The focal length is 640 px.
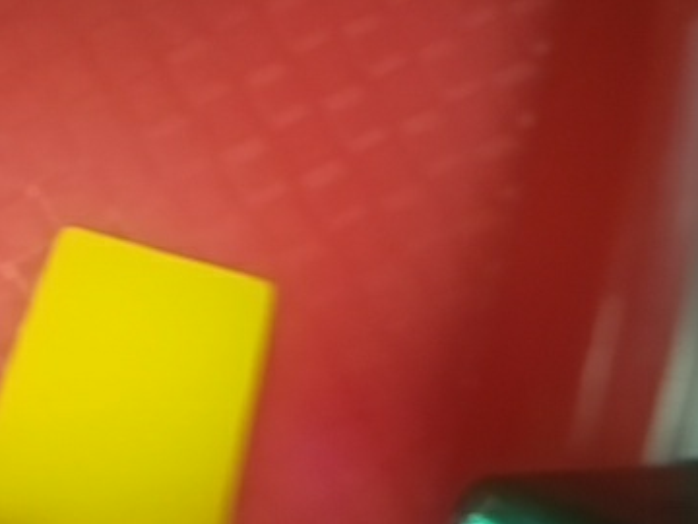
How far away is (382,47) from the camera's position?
0.100 m

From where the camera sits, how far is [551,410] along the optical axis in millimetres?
85

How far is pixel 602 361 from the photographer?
8.4cm

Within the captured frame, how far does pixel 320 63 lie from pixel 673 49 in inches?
1.86

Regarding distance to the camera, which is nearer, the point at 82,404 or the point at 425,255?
the point at 82,404

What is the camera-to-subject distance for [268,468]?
0.086 metres

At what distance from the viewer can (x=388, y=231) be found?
9.5cm

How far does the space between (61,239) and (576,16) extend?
83 mm

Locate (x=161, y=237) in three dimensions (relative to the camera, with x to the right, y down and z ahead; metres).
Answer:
(-0.025, -0.004, 0.087)

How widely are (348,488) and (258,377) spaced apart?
0.066ft

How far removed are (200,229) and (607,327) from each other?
0.177 ft

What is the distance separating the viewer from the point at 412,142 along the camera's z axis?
9.8 centimetres

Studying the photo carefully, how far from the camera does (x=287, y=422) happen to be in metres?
0.087

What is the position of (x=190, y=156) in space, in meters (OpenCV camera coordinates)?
(-0.022, -0.015, 0.090)

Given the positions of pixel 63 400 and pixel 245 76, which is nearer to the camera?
pixel 63 400

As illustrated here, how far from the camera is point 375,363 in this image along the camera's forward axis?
9.2cm

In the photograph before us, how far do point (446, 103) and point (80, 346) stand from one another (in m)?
0.063

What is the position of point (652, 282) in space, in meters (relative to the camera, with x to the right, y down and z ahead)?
(0.038, 0.003, 0.088)

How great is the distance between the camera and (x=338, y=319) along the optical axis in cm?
9.2
